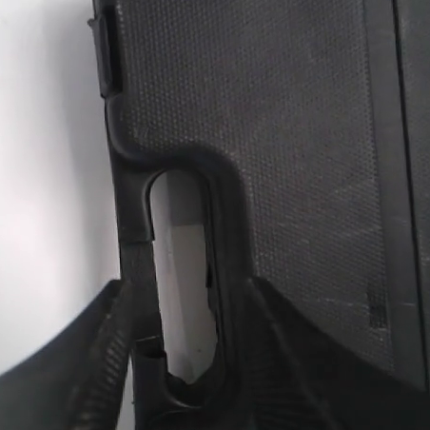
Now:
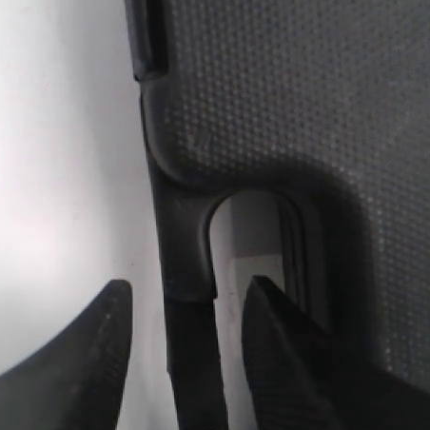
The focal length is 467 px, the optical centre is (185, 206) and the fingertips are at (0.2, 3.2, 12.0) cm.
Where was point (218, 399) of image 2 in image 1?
[155, 311]
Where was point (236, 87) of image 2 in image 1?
[163, 101]
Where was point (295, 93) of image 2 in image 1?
[198, 106]
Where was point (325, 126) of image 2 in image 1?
[216, 125]
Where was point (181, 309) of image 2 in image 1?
[130, 246]
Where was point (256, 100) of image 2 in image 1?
[175, 109]
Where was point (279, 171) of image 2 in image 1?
[189, 152]
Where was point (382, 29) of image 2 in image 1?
[248, 71]
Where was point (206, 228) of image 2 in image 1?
[148, 193]
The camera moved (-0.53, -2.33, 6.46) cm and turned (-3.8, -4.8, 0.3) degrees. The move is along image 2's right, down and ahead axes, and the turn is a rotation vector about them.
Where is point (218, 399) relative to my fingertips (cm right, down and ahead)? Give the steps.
Match in image 1: (155, 311)
Lens distortion: small
With the camera's turn undone = (155, 311) rotated by (3.8, 4.8, -0.3) degrees = (195, 279)
Shift in y = 279 − 399 = -120 px
Pixels from centre = 279 − 206 = 73 px
Depth = (focal length × move down − pixels from centre × move ahead) ÷ shift = (467 × (-2.33) − 73 × 6.46) ÷ (-120) = (-1088.11 − 471.58) ÷ (-120) = -1559.69 ÷ (-120) = 13.0 cm
Right of the camera = (x − centre x) × depth ÷ focal length = (218 − 185) × 13.0 ÷ 467 = 0.9 cm
Down from the camera = (y − centre y) × depth ÷ focal length = (399 − 206) × 13.0 ÷ 467 = 5.4 cm
Offset = (right, down, depth) − fingertips = (0.9, 5.4, 13.0) − (0.2, 3.2, 12.0) = (0.7, 2.2, 1.0) cm
Is that point where the fingertips would close? no
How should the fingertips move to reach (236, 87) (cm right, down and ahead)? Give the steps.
Match in image 1: (163, 101)
Lens distortion: small
With the camera's turn undone = (163, 101) rotated by (3.8, 4.8, -0.3) degrees = (201, 68)
Shift in x = 201 − 236 = -35 px
Pixels from centre = 201 − 185 = 16 px
Depth = (focal length × move right − pixels from centre × move ahead) ÷ shift = (467 × (-0.53) − 16 × 6.46) ÷ (-35) = (-247.51 − 103.36) ÷ (-35) = -350.87 ÷ (-35) = 10.0 cm
Right of the camera = (x − centre x) × depth ÷ focal length = (236 − 185) × 10.0 ÷ 467 = 1.1 cm
Down from the camera = (y − centre y) × depth ÷ focal length = (87 − 206) × 10.0 ÷ 467 = -2.5 cm
Offset = (right, down, depth) − fingertips = (1.1, -2.5, 10.0) − (0.2, 3.2, 12.0) = (0.9, -5.7, -2.0) cm
Is that point where the fingertips would close? no
